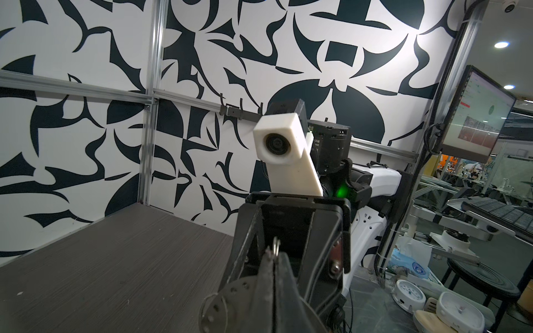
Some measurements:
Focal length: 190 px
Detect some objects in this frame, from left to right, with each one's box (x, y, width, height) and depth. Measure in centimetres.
blue plastic bag: [388, 248, 41, 31]; 73.1 cm
white round device: [392, 279, 34, 35]; 58.8 cm
white round device: [436, 292, 49, 41]; 50.8 cm
wall-mounted monitor: [440, 65, 76, 98]; 51.8 cm

